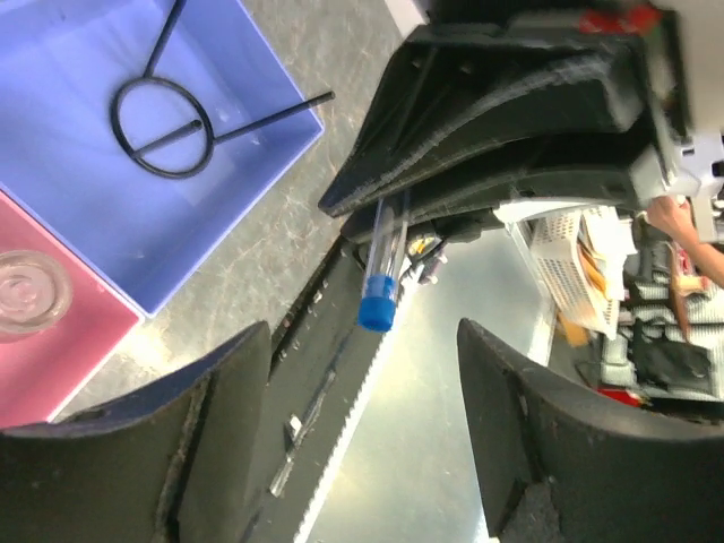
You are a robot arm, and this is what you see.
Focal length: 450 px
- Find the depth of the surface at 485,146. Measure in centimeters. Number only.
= 15.5
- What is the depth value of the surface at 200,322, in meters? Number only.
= 0.365
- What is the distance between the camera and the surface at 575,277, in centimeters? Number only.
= 92.3
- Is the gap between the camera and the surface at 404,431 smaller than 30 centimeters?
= No.
